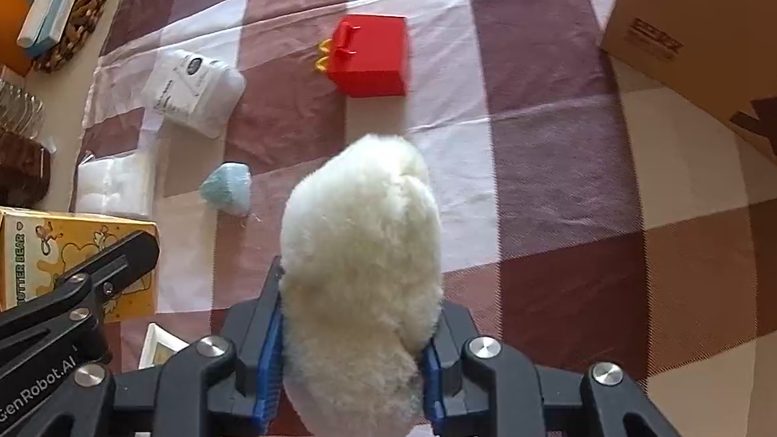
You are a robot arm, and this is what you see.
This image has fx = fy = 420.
If this photo were printed on thin paper and viewed from the printed side, on which side would the cardboard box at (x=18, y=250) be: left or right?
Left.
Starting from the centre of the picture, which direction leads toward the cardboard box at (x=18, y=250), right or left?
Left.
